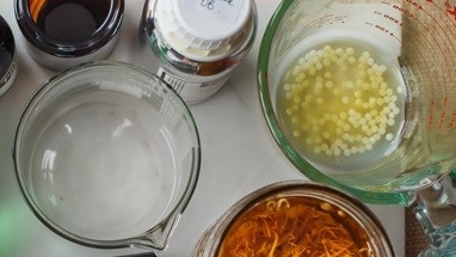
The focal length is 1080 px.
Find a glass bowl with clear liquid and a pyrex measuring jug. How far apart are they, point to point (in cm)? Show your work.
Glass bowl with clear liquid: pixel (106, 157), depth ≈ 59.5 cm
Pyrex measuring jug: pixel (384, 90), depth ≈ 58.0 cm
Offset across the image ≈ 15.3 cm
Depth offset = 59.5 - 58.0 = 1.5 cm
Total distance = sqrt(offset across the image^2 + depth offset^2) = sqrt(15.3^2 + 1.5^2) = 15.4 cm
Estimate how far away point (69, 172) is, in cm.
59.5
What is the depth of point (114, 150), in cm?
59.6
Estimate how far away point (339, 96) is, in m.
0.576
